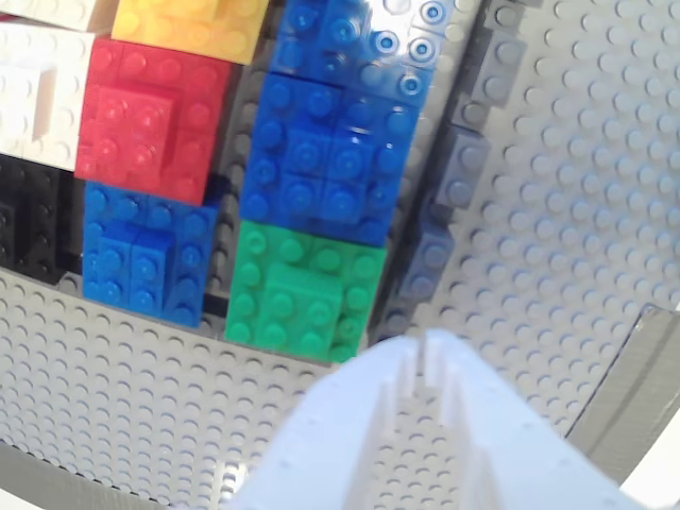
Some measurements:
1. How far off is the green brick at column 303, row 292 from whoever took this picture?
11.9 centimetres.
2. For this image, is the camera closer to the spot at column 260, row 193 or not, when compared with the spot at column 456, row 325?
Yes.
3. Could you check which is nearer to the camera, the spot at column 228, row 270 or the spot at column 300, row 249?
The spot at column 300, row 249.
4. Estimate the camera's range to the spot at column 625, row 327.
16.4 centimetres.
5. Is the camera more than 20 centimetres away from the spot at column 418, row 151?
No.
